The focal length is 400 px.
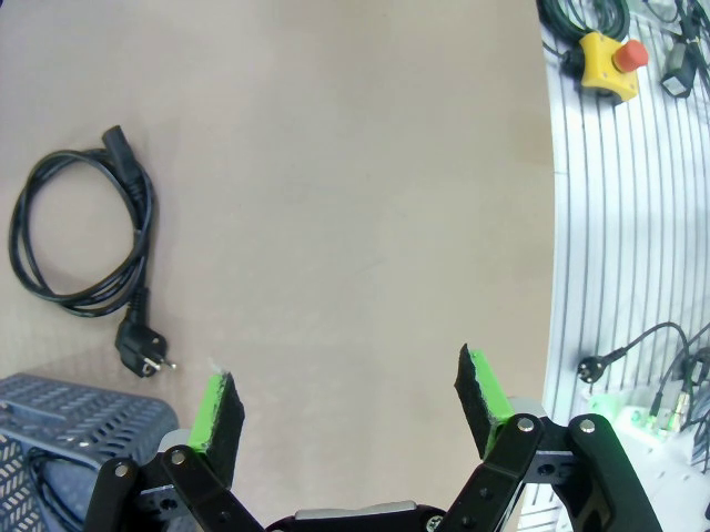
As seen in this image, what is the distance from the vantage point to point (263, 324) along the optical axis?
0.978ft

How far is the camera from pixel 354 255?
29.9cm

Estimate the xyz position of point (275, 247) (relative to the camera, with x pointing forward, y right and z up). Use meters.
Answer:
(0.295, -0.061, 0.018)

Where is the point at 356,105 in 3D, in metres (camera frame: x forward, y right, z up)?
(0.293, -0.001, 0.128)

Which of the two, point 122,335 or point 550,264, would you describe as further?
point 550,264

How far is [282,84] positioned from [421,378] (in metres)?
0.256

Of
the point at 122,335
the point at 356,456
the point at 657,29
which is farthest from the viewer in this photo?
the point at 657,29

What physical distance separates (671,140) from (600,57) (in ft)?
0.664

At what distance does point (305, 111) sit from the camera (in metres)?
0.291

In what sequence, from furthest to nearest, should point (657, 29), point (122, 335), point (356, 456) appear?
point (657, 29)
point (356, 456)
point (122, 335)

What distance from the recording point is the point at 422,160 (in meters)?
0.298

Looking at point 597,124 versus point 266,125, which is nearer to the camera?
point 266,125

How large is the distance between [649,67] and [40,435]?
0.829 meters

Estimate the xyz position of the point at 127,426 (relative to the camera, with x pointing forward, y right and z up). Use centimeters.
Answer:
(23.7, -16.2, -10.9)

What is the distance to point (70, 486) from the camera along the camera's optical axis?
0.955 ft

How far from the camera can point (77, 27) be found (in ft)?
0.882

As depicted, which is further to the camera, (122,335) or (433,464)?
(433,464)

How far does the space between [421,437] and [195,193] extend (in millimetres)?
266

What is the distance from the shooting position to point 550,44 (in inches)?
17.41

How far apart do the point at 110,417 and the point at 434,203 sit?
29.1cm

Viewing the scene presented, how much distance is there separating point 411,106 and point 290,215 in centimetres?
12.7

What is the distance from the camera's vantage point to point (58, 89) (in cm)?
27.3

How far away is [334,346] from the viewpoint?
0.303 m
